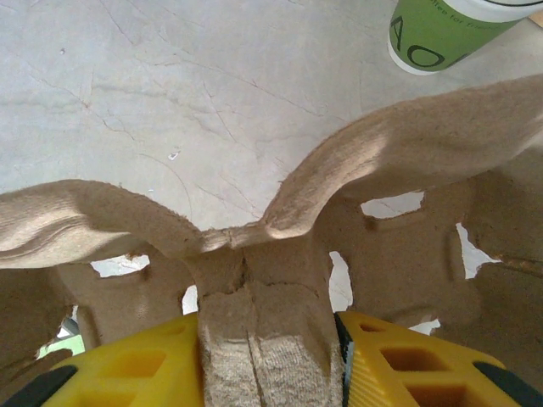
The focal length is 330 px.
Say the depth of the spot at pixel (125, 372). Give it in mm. 70mm.
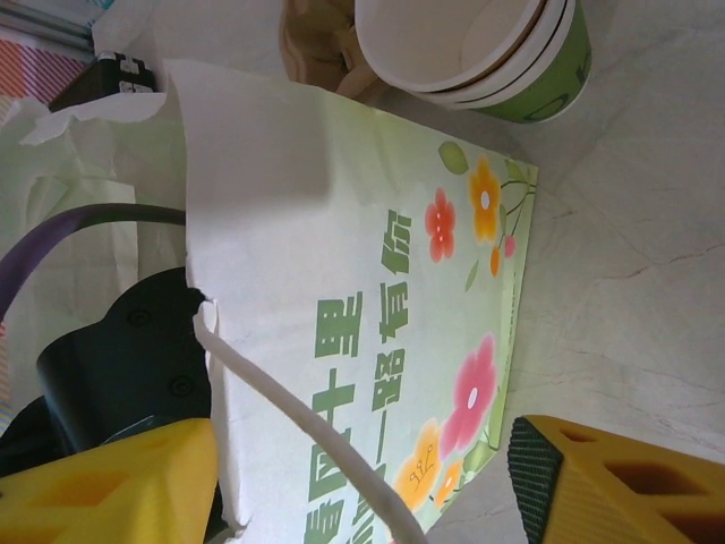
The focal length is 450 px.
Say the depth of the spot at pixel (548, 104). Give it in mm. 251mm.
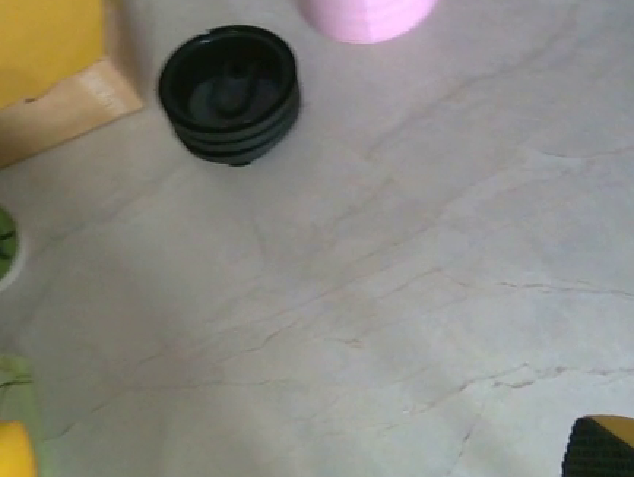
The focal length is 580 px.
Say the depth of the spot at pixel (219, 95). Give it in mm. 372mm.
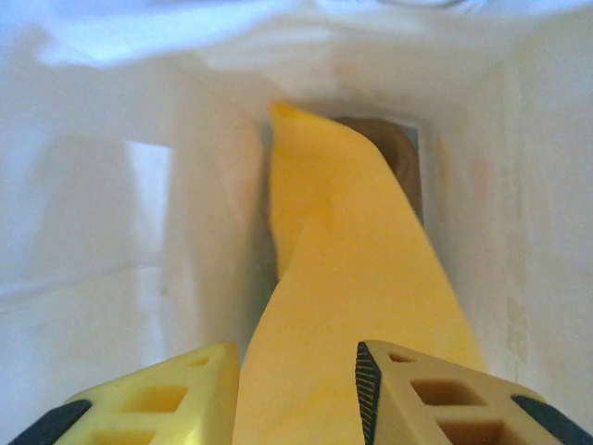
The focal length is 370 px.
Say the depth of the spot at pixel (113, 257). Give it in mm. 104mm.
